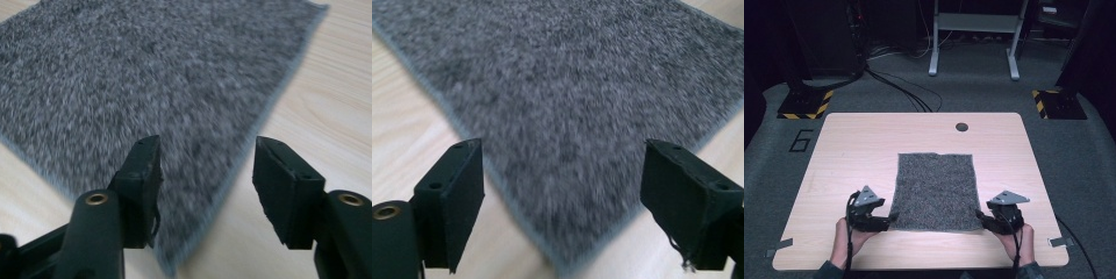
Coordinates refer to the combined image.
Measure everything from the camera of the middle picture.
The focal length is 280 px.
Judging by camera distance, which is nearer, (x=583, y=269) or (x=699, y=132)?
(x=583, y=269)

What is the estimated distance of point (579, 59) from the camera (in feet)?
0.768

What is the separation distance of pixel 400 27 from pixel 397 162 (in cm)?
13.3

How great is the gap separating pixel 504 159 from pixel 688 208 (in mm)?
121

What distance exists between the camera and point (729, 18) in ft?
1.011

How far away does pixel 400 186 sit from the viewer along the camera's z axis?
15.6 cm

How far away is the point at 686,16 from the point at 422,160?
291 mm

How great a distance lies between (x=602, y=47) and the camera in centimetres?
24.6

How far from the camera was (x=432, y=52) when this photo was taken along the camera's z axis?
0.217m

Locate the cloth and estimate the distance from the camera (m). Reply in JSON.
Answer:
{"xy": [569, 74], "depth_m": 0.223}

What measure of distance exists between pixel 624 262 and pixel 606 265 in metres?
0.011

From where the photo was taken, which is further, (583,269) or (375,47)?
(375,47)

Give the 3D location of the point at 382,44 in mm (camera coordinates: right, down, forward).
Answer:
(-142, -77, 214)

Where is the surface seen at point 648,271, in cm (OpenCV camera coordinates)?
(4.9, 7.3, 15.2)

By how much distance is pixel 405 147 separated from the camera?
0.555 feet

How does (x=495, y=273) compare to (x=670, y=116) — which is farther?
(x=670, y=116)

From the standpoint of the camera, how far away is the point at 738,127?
0.222 m

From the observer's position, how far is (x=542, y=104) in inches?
8.03
